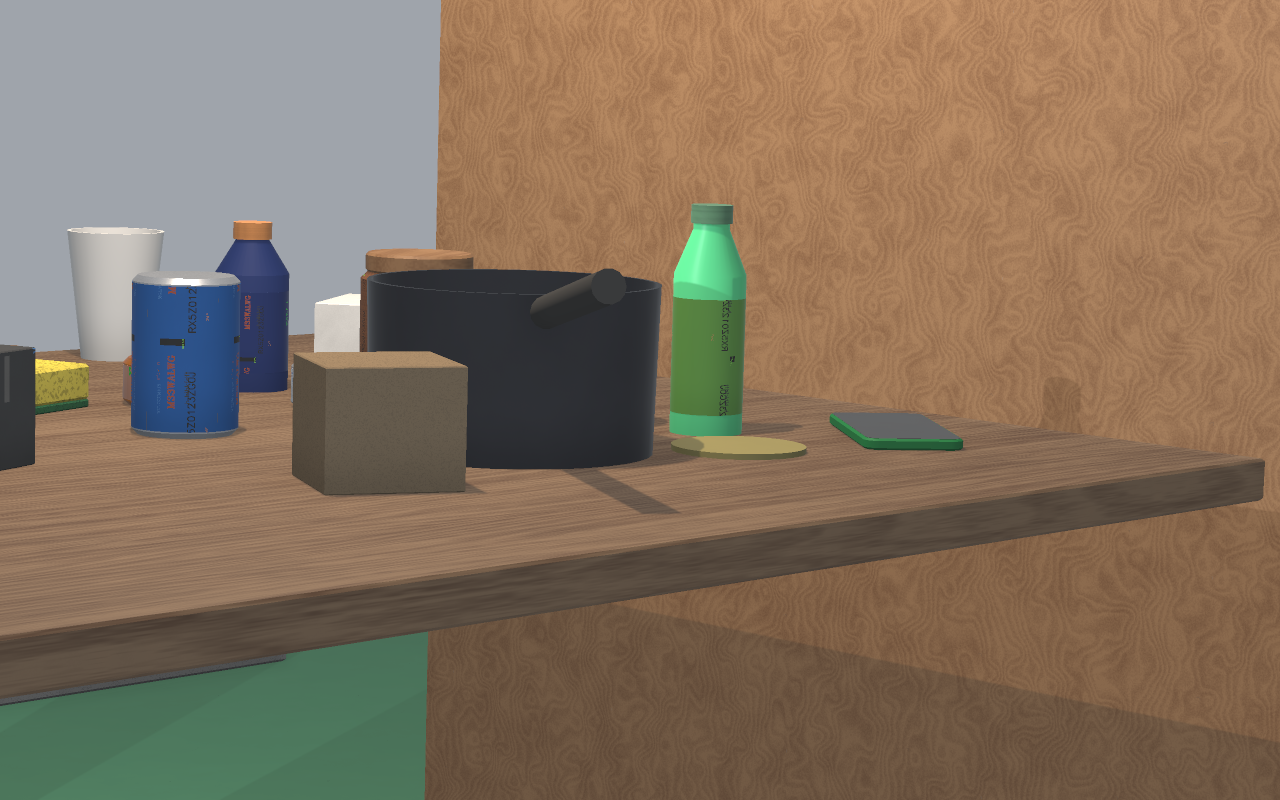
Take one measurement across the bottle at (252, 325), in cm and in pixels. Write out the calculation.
Real size ≈ 13.1 cm
Opposite edges: (252, 221), (252, 392)
Size in pixels = 392 − 221 = 171 px
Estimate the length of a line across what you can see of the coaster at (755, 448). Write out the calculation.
Real size ≈ 9.5 cm
Opposite edges: (671, 448), (806, 448)
Size in pixels = 806 − 671 = 135 px
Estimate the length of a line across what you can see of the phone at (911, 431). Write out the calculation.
Real size ≈ 8.0 cm
Opposite edges: (840, 430), (951, 432)
Size in pixels = √((951 − 840)² + (432 − 430)²) = 111 px
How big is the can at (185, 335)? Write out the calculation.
Real size ≈ 11.4 cm
Opposite edges: (185, 271), (185, 438)
Size in pixels = 438 − 271 = 167 px
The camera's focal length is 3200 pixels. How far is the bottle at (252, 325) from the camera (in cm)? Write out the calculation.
Distance = focal length × real size / size in pixels = 3200 × 13.1 / 171 = 245.1 cm
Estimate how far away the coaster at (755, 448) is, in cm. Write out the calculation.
Distance = focal length × real size / size in pixels = 3200 × 9.5 / 135 = 225.2 cm
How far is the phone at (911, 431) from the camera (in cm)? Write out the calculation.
Distance = focal length × real size / size in pixels = 3200 × 8.0 / 111 = 230.6 cm
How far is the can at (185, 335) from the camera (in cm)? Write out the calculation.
Distance = focal length × real size / size in pixels = 3200 × 11.4 / 167 = 218.4 cm
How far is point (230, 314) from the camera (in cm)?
219.3
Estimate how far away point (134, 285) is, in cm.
219.2
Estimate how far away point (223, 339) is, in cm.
219.0
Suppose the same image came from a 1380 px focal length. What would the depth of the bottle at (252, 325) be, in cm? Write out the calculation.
Distance = focal length × real size / size in pixels = 1380 × 13.1 / 171 = 105.7 cm
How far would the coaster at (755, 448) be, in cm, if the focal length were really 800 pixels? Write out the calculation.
Distance = focal length × real size / size in pixels = 800 × 9.5 / 135 = 56.3 cm
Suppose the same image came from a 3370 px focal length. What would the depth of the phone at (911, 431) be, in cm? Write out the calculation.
Distance = focal length × real size / size in pixels = 3370 × 8.0 / 111 = 242.9 cm
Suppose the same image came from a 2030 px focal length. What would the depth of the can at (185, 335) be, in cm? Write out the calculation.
Distance = focal length × real size / size in pixels = 2030 × 11.4 / 167 = 138.6 cm
